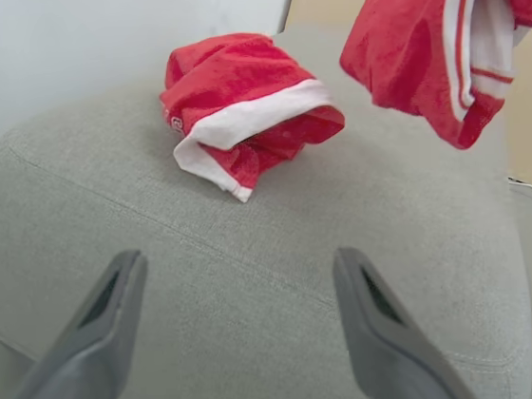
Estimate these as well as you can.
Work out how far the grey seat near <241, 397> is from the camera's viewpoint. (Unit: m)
0.390 metres
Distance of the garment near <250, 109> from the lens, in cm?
38.0 centimetres
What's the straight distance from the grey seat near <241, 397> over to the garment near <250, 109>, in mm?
242 millimetres
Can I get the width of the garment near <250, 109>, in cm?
13.5 centimetres
